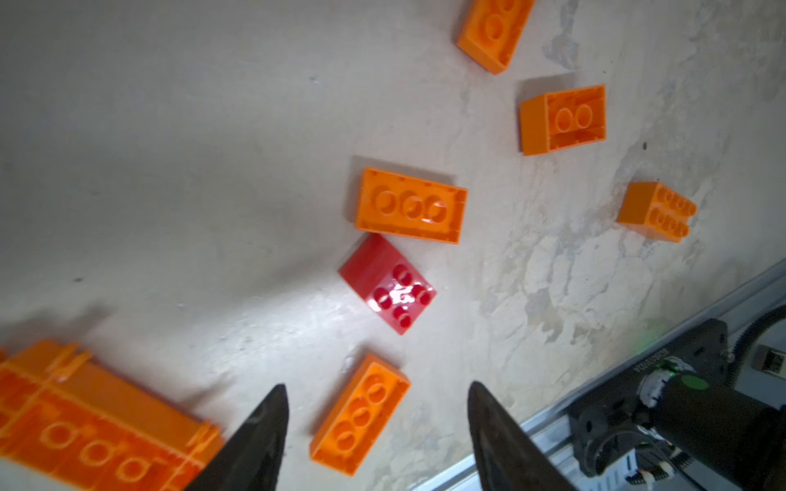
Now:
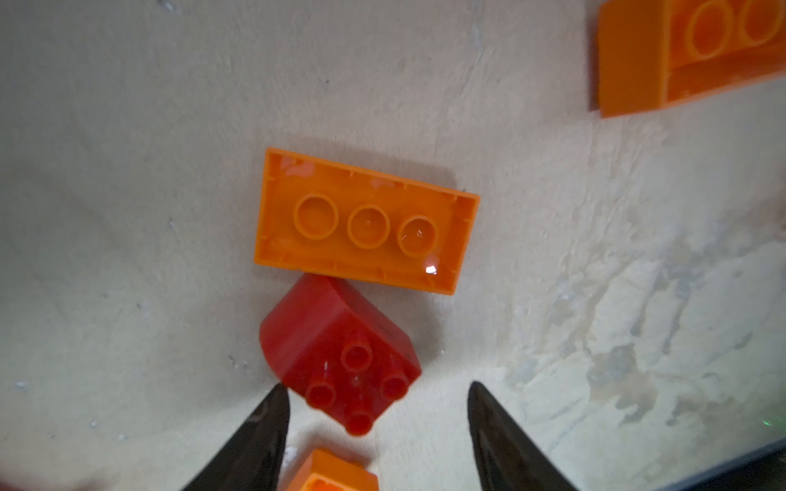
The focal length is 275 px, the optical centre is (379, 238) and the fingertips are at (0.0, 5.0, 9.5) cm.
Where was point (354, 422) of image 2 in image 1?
[399, 324]
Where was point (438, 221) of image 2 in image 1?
[448, 203]
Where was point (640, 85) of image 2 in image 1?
[538, 141]
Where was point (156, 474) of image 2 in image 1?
[257, 378]
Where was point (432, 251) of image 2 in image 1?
[445, 220]
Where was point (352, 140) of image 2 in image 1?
[402, 160]
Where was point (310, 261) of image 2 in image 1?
[383, 226]
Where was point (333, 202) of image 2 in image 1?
[397, 193]
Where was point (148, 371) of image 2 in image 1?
[267, 297]
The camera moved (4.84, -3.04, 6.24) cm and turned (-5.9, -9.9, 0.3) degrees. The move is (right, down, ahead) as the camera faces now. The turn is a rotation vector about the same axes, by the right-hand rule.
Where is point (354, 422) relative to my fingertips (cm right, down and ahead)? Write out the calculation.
Same point in image 1: (399, 324)
Lens distortion: small
Without the rotation = (399, 324) rotated by (5.9, 9.9, -0.3) degrees = (447, 295)
Shift in y = 295 - 422 = -127 px
Pixels from centre = 295 - 238 = 57 px
Depth = (focal length * move down - pixels from centre * move ahead) / shift = (275 * (-3.04) - 57 * 6.24) / (-127) = (-836 - 355.68) / (-127) = -1191.68 / (-127) = 9.4 cm
Right of the camera ≈ -0.9 cm
Down from the camera ≈ 5.9 cm
From the fingertips = (right, down, depth) - fingertips = (-0.9, 5.9, 9.4) - (0.0, 5.0, 9.5) = (-0.9, 0.9, -0.1) cm
If I closed now, would that point be between the fingertips? yes
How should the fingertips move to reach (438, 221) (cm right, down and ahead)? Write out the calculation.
Same point in image 1: (448, 203)
Lens distortion: small
Without the rotation = (448, 203) rotated by (5.9, 9.9, -0.3) degrees = (503, 170)
Shift in x = 503 - 438 = 65 px
Pixels from centre = 503 - 379 = 124 px
Depth = (focal length * move right - pixels from centre * move ahead) / shift = (275 * 4.84 - 124 * 6.24) / 65 = (1331 - 773.76) / 65 = 557.24 / 65 = 8.6 cm
Right of the camera = (x - centre x) * depth / focal length = (438 - 379) * 8.6 / 275 = 1.8 cm
Down from the camera = (y - centre y) * depth / focal length = (221 - 238) * 8.6 / 275 = -0.5 cm
From the fingertips = (right, down, depth) - fingertips = (1.8, -0.5, 8.6) - (0.0, 5.0, 9.5) = (1.8, -5.5, -0.9) cm
If I closed now, would that point be between the fingertips? no
